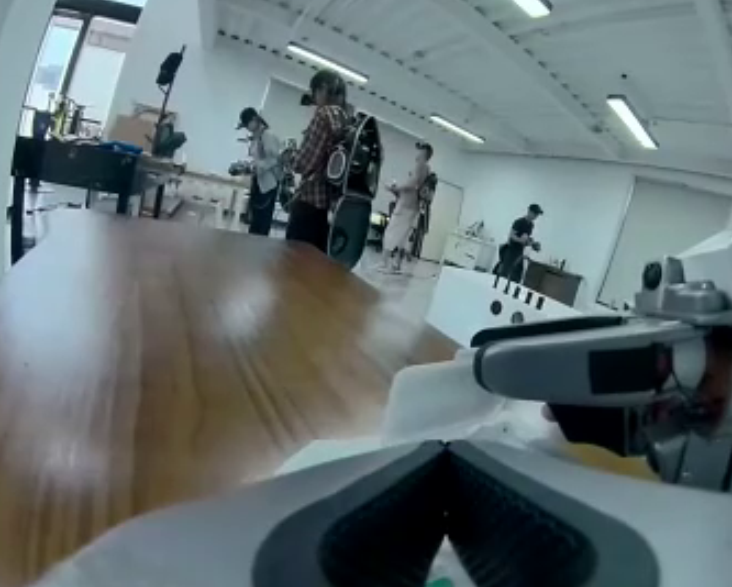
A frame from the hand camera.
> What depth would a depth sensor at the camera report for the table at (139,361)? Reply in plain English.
The z-distance from the camera to the table at (139,361) is 27 cm.
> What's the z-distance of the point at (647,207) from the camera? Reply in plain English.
The distance from the camera to the point at (647,207) comes out to 337 cm.
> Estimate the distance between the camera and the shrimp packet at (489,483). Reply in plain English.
This image doesn't seem to have a shrimp packet in it.
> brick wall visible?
No.
